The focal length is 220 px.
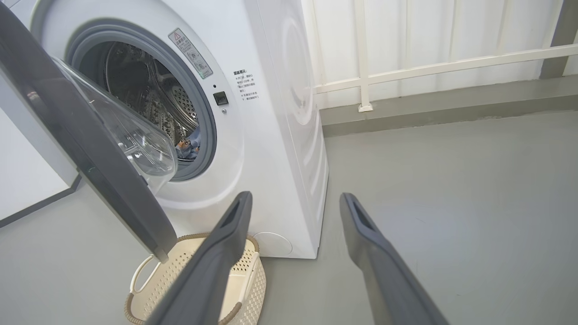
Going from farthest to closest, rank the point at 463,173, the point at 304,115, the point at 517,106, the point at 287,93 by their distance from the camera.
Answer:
the point at 517,106
the point at 463,173
the point at 304,115
the point at 287,93

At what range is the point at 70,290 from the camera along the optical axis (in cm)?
68.6

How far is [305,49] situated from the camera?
1.904ft

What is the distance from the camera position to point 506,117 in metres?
0.910

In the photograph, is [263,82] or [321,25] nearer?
[263,82]

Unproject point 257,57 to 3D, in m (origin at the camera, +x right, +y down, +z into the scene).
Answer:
(-0.044, -0.150, 0.320)

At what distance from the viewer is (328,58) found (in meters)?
1.058

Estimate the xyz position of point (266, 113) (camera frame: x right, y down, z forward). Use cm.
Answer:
(-3.5, -7.8, 36.2)

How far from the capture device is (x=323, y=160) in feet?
2.478

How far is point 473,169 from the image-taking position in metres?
0.702

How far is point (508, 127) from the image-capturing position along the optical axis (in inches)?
33.16

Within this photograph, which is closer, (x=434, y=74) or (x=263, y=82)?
(x=263, y=82)

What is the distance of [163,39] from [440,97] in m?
1.191

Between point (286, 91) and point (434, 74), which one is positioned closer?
point (286, 91)

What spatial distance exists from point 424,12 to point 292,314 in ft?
3.902

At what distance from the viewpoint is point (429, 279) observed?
45.6cm

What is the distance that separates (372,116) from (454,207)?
1.905 ft

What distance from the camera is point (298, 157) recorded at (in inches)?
18.27

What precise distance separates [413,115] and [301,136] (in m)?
0.765

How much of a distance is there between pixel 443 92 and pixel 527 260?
0.909 m

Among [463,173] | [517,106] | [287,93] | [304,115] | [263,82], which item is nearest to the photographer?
[263,82]

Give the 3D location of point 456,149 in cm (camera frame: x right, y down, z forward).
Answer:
(63.5, -4.1, 81.1)

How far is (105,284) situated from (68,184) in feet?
3.376
